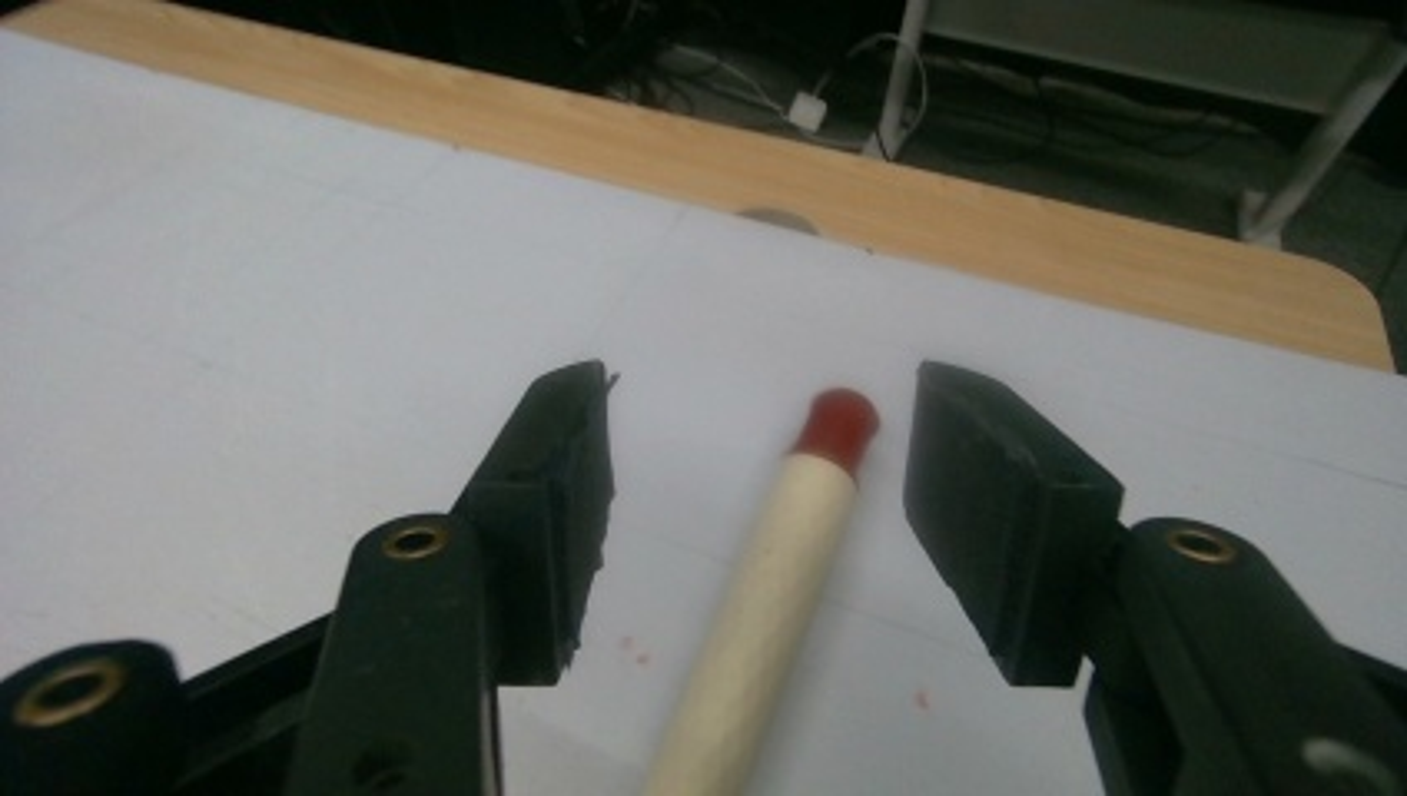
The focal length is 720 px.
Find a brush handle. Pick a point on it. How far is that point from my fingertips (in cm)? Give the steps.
Where the fingertips would meet: pixel (759, 439), depth ≈ 11.2 cm
Brush handle: pixel (705, 754), depth ≈ 15.5 cm
Forward = object depth - fingertip depth = 15.5 - 11.2 = 4.3 cm
Right of the fingertips ≈ -0.8 cm
Down from the fingertips ≈ 7.0 cm
Distance = √(forward² + right² + down²) = √(4.3² + (-0.8)² + 7.0²) = 8.3 cm
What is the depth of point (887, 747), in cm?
17.3
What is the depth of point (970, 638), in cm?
19.0
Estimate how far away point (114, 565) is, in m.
0.202
